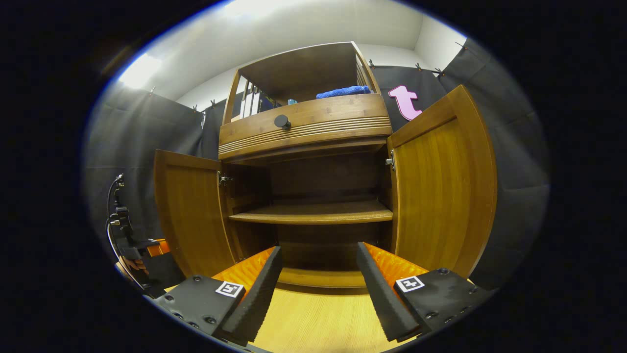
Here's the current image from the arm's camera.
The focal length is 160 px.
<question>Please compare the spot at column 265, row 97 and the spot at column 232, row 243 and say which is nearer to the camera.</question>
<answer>spot at column 232, row 243</answer>
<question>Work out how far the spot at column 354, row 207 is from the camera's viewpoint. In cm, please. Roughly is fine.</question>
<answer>52</answer>
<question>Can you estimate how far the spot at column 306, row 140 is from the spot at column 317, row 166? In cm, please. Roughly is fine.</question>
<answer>39</answer>
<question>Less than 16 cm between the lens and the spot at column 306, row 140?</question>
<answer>Nope</answer>
